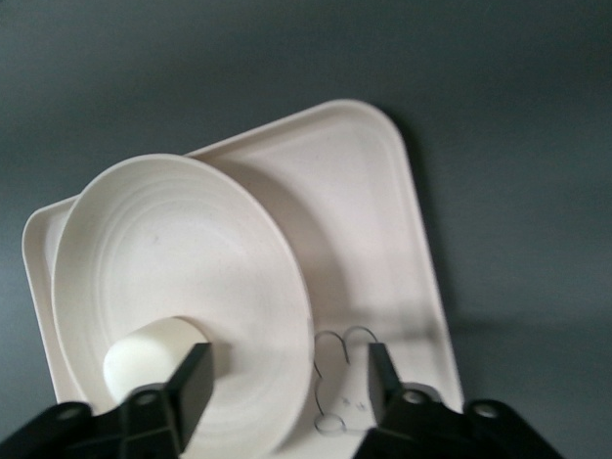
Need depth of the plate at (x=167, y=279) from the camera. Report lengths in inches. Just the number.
10.3
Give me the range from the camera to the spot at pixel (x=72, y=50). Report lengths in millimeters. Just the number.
280
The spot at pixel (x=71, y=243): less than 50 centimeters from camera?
yes
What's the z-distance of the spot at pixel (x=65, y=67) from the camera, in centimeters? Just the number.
28.4
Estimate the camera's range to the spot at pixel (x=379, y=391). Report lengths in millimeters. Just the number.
128
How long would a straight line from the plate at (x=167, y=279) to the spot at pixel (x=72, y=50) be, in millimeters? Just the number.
186
